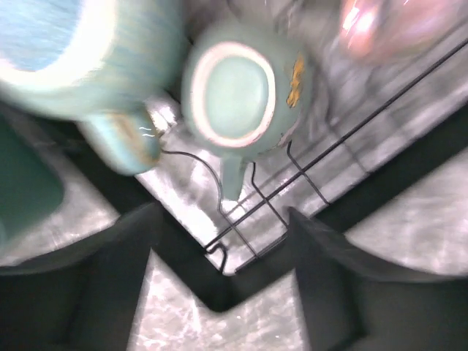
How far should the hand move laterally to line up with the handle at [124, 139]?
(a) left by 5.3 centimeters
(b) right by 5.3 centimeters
a
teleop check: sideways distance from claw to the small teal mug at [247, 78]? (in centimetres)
Right by 1.2 centimeters.
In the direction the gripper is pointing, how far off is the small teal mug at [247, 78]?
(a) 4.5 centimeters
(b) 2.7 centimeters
a
